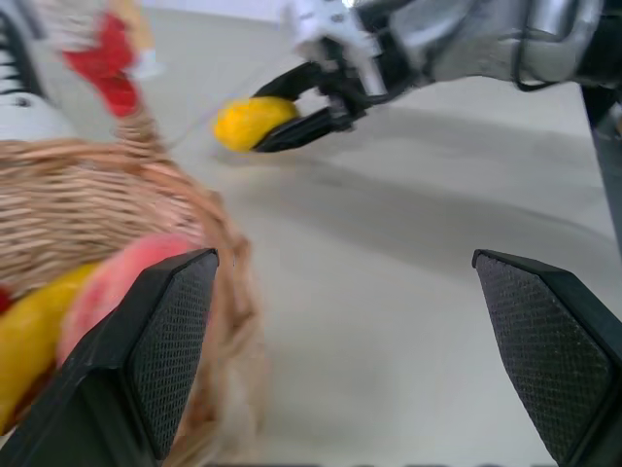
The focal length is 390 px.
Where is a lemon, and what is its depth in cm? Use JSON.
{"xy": [243, 124], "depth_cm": 31.6}
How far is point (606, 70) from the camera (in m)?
0.237
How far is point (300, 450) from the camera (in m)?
0.175
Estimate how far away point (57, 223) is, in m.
0.212
